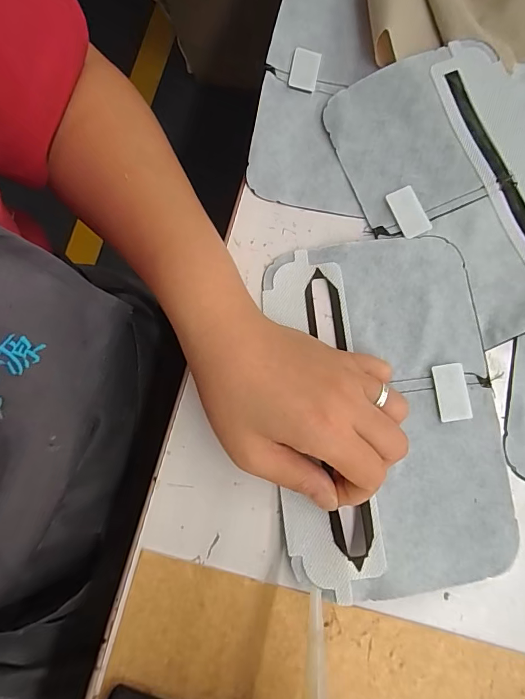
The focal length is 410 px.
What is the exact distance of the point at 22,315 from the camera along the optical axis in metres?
0.18

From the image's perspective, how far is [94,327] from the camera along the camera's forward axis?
21.7cm

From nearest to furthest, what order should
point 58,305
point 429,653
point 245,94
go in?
1. point 58,305
2. point 429,653
3. point 245,94

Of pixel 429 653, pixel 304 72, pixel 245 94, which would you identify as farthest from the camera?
pixel 245 94

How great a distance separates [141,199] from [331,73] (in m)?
0.16

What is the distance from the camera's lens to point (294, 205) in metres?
0.26

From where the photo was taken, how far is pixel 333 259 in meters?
0.26

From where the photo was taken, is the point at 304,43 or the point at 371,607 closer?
the point at 371,607

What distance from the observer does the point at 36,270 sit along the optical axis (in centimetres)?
18.1

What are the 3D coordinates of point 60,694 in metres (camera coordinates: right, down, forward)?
(-0.167, 0.290, 0.411)

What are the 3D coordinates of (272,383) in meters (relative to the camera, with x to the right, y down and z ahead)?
(0.006, 0.015, 0.203)

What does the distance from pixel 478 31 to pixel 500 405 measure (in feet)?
0.85

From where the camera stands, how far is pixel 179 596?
9.74 inches

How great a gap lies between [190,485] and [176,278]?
11.9 centimetres

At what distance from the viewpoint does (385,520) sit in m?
0.23

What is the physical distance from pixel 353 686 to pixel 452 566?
0.08 meters

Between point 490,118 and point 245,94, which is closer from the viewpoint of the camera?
point 490,118

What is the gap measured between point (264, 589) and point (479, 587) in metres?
0.12

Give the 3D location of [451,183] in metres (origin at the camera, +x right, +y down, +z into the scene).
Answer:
(0.124, -0.110, 0.249)

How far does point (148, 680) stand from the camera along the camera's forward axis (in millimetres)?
245

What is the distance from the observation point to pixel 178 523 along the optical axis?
0.25 metres

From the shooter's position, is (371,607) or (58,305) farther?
(371,607)

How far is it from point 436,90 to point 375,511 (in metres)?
0.27
